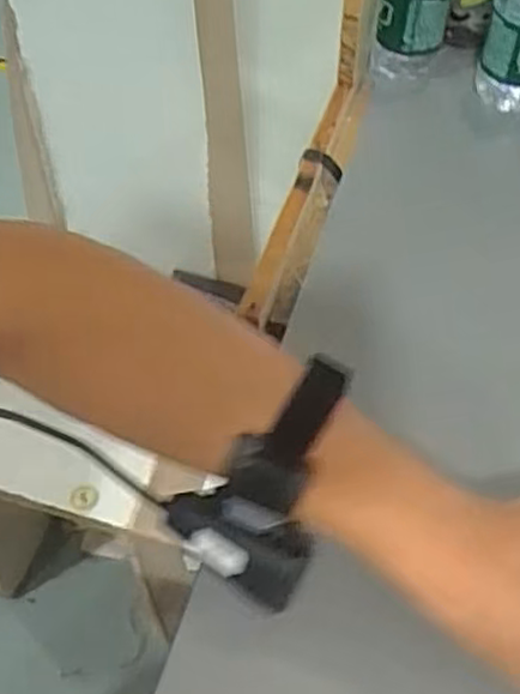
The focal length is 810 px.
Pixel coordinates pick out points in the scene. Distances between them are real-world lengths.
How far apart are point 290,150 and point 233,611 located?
55.2 centimetres

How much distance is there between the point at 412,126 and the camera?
25.25 inches

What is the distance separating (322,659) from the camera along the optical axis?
38.9 cm

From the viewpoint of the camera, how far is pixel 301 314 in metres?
0.533

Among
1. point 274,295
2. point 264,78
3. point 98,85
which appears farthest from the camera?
point 98,85

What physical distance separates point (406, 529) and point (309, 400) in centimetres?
6.9

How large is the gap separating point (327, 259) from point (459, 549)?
0.881ft

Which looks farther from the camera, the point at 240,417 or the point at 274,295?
the point at 274,295

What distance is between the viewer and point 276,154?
839mm

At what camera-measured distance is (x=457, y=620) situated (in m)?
0.341

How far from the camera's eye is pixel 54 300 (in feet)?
1.122

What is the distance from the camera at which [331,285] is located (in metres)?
0.551

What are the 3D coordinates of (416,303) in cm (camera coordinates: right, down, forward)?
(10.8, -3.1, 54.8)

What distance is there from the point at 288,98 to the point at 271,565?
548mm

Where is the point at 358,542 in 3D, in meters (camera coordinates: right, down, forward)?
(0.043, 0.081, 0.348)

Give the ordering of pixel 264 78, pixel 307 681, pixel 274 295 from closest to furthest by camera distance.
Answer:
pixel 307 681 → pixel 274 295 → pixel 264 78

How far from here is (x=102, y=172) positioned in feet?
3.620

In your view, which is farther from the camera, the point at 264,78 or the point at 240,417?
the point at 264,78

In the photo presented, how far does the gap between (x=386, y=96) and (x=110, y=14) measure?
0.428m

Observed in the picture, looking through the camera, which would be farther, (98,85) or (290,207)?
(98,85)

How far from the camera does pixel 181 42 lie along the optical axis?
89.0 cm

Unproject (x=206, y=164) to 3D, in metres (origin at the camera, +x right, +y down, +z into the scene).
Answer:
(-0.057, -0.204, 0.890)

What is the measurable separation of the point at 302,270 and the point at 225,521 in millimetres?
223
